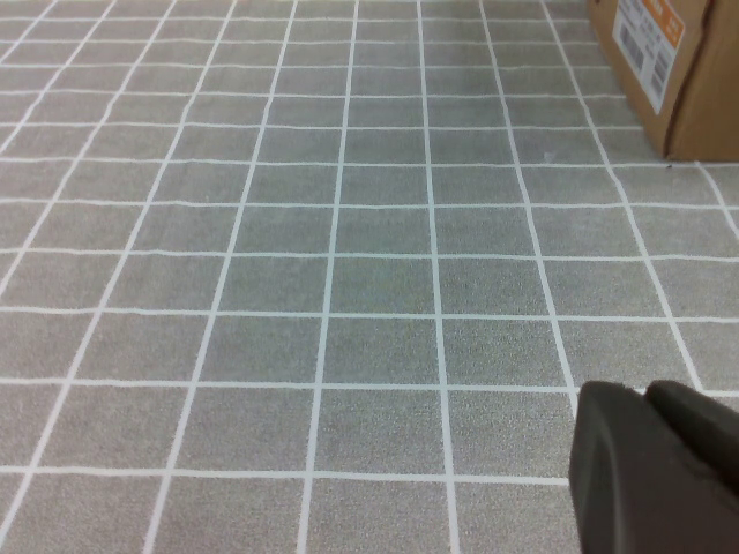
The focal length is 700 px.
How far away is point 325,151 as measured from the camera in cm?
35.9

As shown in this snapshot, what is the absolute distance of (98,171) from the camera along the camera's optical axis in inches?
13.72

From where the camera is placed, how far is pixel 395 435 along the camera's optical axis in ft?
0.784

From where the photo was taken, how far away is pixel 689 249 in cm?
30.3

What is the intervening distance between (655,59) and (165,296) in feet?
0.846

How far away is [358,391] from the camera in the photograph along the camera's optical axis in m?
0.252

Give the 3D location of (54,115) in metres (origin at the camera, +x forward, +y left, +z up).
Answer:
(0.385, 0.169, 0.096)

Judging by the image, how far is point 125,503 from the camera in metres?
0.221

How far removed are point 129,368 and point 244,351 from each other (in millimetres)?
42

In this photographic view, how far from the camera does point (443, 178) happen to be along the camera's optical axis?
342mm

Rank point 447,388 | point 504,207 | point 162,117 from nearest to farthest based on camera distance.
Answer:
point 447,388 < point 504,207 < point 162,117

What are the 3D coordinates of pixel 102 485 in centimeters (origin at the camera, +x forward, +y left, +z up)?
(22.5, 8.4, -6.2)

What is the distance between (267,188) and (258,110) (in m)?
0.072

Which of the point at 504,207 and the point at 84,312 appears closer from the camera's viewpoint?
the point at 84,312

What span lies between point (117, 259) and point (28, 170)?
3.48 inches

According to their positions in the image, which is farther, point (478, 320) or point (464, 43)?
point (464, 43)

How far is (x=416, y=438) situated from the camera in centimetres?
23.8

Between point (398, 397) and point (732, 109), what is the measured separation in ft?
0.683

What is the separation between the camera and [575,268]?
29.7cm

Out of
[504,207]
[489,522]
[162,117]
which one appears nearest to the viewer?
[489,522]

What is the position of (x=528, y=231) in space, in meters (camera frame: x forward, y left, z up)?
(0.314, -0.073, 0.027)

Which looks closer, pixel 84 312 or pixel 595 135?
pixel 84 312

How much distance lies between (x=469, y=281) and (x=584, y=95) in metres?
0.163
